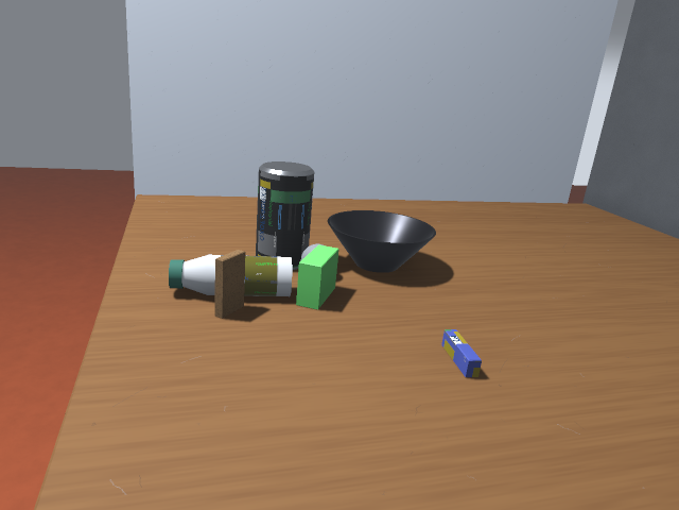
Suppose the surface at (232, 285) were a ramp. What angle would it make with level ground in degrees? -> 90 degrees
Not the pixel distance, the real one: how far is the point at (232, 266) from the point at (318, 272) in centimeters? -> 8.6 centimeters
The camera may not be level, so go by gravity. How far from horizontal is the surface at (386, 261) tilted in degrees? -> 51 degrees
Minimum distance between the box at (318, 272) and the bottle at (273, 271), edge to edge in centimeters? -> 0.7 centimeters
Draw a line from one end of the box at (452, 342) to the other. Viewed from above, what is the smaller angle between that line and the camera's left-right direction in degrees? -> 79 degrees
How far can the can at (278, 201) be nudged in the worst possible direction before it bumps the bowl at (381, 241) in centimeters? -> 2.2 centimeters
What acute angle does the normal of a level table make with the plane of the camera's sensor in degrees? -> 20 degrees
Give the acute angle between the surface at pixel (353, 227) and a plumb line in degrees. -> 38 degrees
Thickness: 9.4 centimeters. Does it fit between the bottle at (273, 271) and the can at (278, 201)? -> no
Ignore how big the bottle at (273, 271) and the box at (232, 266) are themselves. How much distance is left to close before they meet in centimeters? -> 0.4 centimeters
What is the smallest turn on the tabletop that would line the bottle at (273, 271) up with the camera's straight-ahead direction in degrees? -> 79 degrees
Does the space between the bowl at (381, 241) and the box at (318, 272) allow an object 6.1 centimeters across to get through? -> no
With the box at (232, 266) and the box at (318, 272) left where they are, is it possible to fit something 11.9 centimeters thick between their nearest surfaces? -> no
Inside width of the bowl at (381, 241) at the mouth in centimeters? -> 13.3 centimeters
